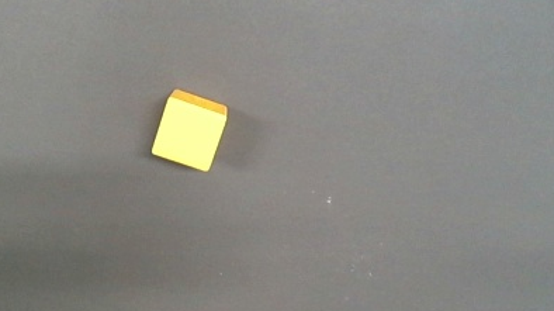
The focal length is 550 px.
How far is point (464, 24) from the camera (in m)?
0.467
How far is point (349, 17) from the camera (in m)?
0.467
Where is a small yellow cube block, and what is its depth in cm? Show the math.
Location: (194, 120)
Edge pixels: (179, 162), (201, 98)
Size in the image = √((201 - 179)² + (162 - 98)²) = 68 px
Real size ≈ 5.6 cm
Depth = focal length × real size / size in the image = 550 × 5.6 / 68 = 45.3 cm
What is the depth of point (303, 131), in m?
0.497
